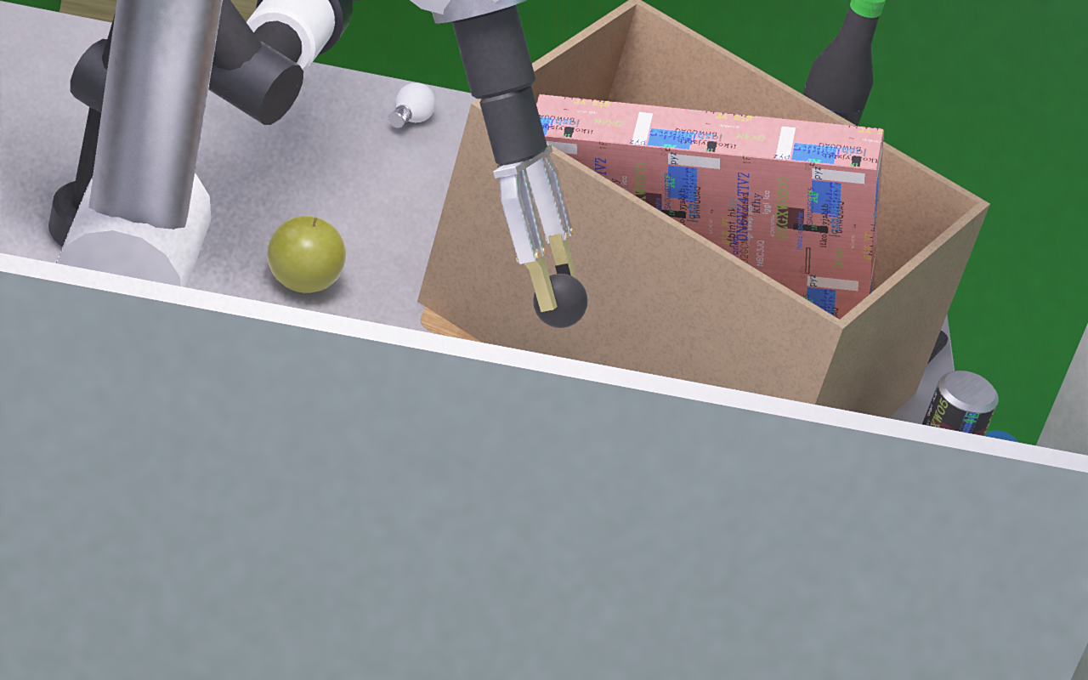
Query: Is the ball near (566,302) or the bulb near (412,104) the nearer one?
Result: The ball.
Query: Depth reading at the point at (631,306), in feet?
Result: 10.0 ft.
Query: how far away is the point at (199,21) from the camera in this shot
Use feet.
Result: 8.8 ft.
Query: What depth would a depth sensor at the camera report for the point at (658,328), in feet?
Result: 9.9 ft.
